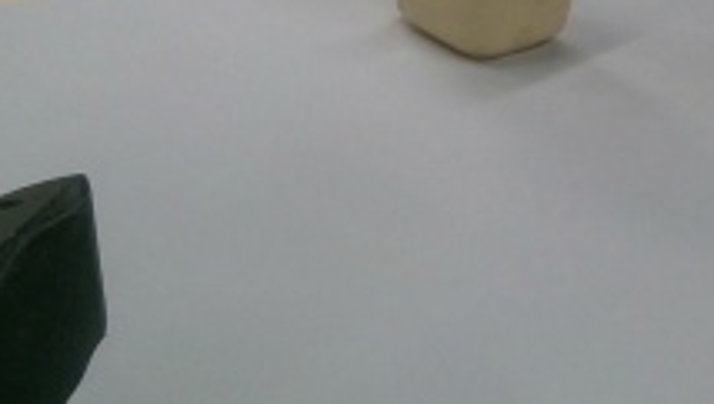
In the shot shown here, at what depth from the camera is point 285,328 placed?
0.230m

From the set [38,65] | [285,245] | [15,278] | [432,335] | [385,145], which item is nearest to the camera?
[15,278]

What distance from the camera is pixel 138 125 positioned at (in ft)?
1.036

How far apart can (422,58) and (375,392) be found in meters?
0.226

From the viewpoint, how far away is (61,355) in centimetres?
8.4

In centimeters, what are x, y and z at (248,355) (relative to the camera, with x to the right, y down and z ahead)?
(-3.3, 4.6, 22.1)

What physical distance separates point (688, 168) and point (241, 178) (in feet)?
0.648

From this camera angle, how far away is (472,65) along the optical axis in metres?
0.390

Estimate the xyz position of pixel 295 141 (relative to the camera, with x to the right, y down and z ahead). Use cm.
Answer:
(-2.7, -2.7, 31.6)

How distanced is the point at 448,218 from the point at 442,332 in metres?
0.060

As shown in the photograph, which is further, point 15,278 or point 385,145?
point 385,145

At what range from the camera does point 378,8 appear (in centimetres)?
44.2

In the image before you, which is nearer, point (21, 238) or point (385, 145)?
point (21, 238)

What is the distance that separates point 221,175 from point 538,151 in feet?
0.461

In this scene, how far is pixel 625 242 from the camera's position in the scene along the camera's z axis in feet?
0.911

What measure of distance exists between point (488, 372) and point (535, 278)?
49mm

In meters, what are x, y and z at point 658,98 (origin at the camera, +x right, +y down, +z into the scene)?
(0.159, -0.055, 0.377)

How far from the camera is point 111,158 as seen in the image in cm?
29.4

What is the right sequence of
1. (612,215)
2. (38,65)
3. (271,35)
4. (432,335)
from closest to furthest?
(432,335)
(612,215)
(38,65)
(271,35)

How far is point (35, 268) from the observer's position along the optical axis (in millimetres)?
79

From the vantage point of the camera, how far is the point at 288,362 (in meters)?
0.219

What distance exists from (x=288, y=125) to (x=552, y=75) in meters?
0.154

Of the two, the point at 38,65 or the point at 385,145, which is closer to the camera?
the point at 385,145
